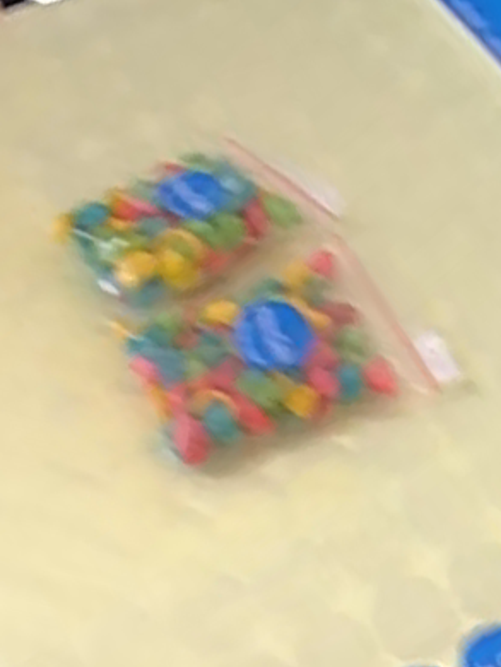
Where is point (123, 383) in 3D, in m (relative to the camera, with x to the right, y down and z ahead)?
(-0.049, 0.020, 0.451)

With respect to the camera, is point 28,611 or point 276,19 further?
point 276,19

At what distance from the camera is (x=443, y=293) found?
0.469 metres

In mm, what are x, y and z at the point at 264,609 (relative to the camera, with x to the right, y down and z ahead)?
(5, 93, 395)

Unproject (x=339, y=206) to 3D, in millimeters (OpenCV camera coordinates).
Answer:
(37, -53, 486)

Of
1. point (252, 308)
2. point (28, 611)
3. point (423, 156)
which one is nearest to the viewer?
point (28, 611)

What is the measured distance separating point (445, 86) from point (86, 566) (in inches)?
11.01

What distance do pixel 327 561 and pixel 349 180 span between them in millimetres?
177

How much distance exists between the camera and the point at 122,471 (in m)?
0.427

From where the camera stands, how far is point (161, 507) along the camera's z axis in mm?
419

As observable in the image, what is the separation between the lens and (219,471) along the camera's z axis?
0.425m

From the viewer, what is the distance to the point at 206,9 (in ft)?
1.901

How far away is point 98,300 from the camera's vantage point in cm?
46.6

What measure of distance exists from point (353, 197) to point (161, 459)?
0.145m

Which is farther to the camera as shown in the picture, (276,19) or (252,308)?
(276,19)

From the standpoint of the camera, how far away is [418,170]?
508 millimetres

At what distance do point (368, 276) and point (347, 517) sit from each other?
10.7 cm

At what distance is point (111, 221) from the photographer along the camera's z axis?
1.512ft

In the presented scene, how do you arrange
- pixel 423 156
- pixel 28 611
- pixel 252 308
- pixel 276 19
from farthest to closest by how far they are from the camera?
1. pixel 276 19
2. pixel 423 156
3. pixel 252 308
4. pixel 28 611

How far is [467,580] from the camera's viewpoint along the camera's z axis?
1.314 ft

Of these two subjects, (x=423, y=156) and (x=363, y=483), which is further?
(x=423, y=156)

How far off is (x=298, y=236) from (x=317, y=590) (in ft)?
0.490

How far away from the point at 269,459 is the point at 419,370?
0.068 meters
